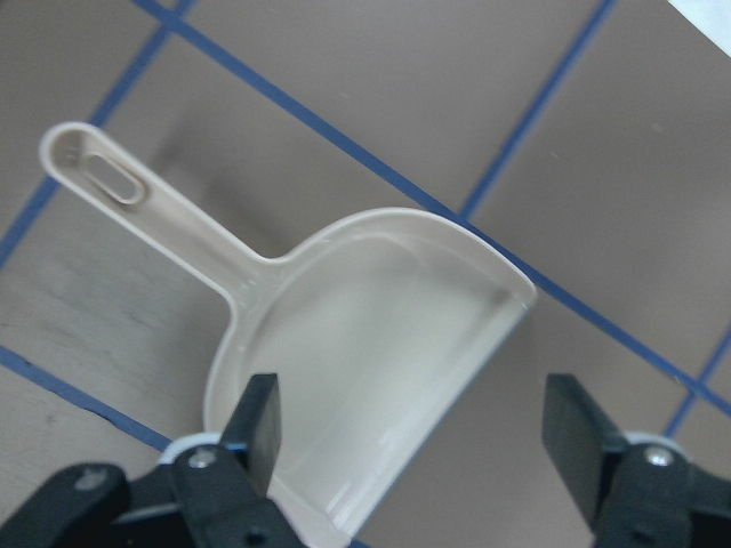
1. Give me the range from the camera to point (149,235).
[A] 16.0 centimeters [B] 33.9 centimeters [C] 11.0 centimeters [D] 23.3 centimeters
B
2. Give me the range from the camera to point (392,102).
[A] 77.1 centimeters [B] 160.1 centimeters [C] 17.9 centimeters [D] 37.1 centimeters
D
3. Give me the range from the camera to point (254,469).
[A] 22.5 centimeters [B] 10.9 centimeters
B
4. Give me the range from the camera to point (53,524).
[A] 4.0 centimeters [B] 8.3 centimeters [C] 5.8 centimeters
B
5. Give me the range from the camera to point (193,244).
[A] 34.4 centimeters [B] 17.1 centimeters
A
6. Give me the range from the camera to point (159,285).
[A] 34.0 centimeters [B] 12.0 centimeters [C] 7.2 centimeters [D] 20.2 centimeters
A
